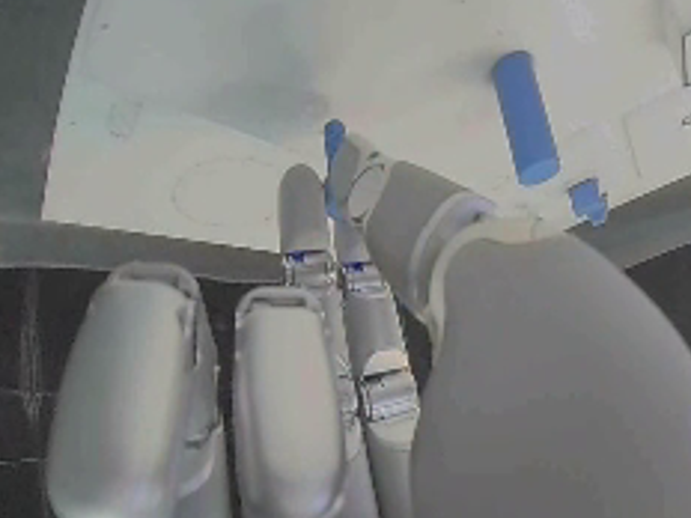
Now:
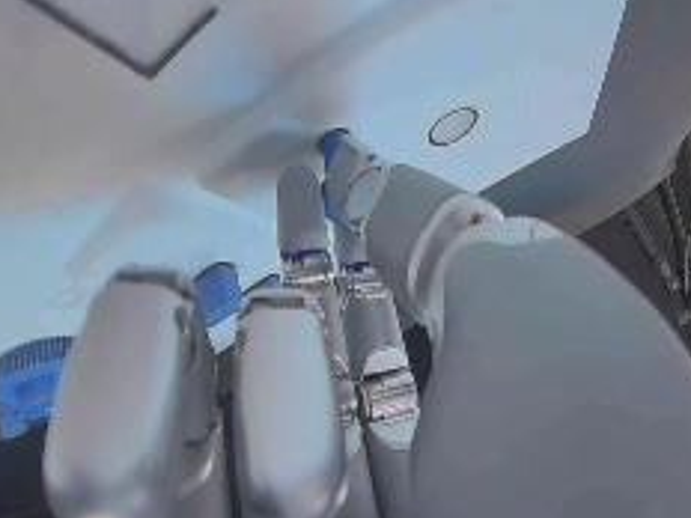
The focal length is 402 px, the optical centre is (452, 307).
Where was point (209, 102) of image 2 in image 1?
[654, 88]
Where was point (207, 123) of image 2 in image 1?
[646, 97]
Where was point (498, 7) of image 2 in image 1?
out of view
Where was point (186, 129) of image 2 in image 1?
[637, 98]
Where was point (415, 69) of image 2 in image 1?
out of view
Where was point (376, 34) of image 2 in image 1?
out of view
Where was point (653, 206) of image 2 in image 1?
out of view
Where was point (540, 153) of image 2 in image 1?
out of view
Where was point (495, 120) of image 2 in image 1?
out of view
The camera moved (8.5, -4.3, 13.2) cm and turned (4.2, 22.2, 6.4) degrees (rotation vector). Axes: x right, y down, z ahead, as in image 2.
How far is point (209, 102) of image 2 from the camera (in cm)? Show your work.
Match in image 1: (654, 88)
Lens distortion: too large to triangulate
Depth ≈ 9.2 cm
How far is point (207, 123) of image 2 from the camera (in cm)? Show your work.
Match in image 1: (646, 97)
Lens distortion: too large to triangulate
Depth ≈ 9.8 cm
